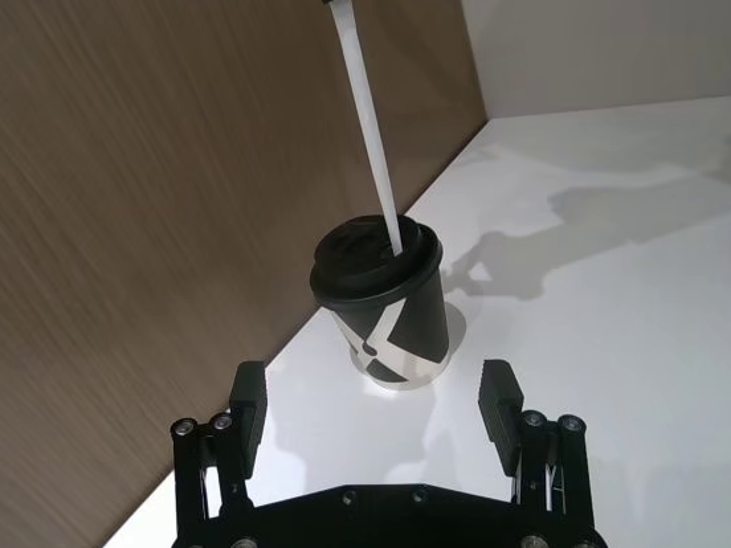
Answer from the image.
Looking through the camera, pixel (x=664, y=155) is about 20.7 in away.
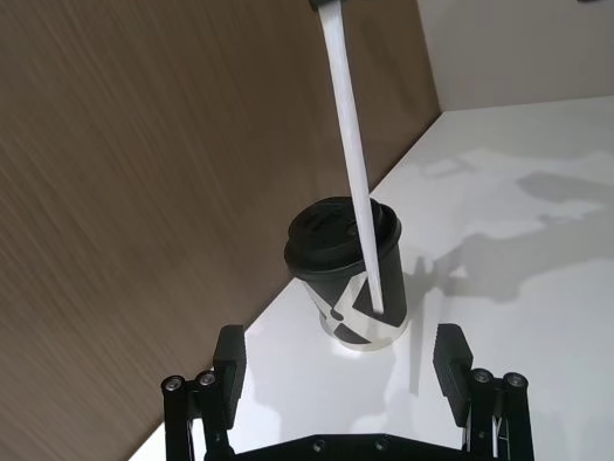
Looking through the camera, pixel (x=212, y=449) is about 5.6 in away.
